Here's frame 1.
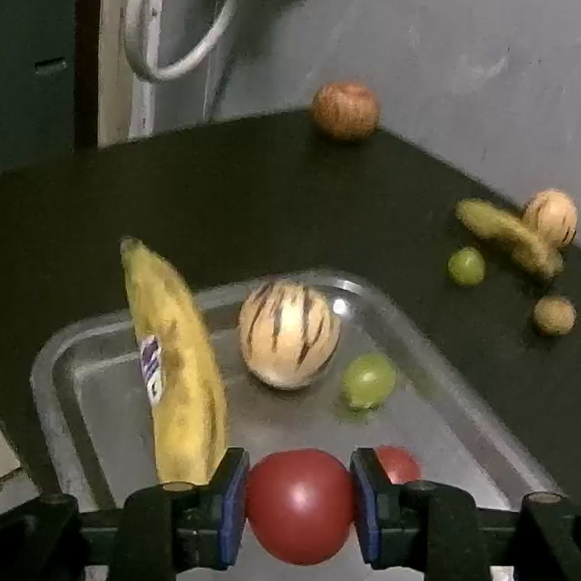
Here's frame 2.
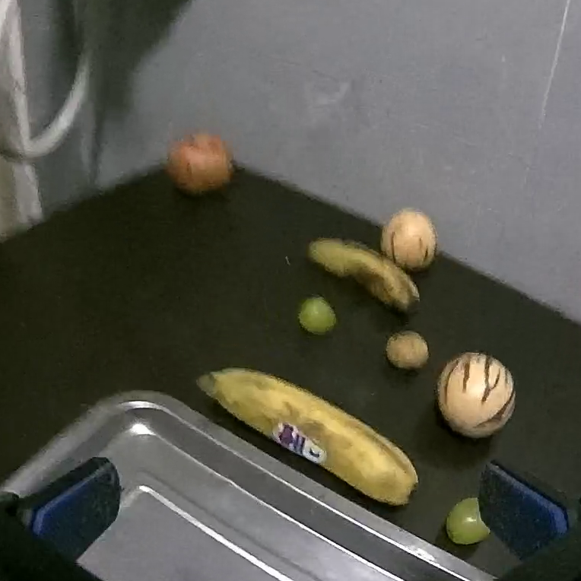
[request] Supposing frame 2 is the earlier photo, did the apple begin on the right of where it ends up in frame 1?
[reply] no
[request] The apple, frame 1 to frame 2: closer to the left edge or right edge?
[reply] left edge
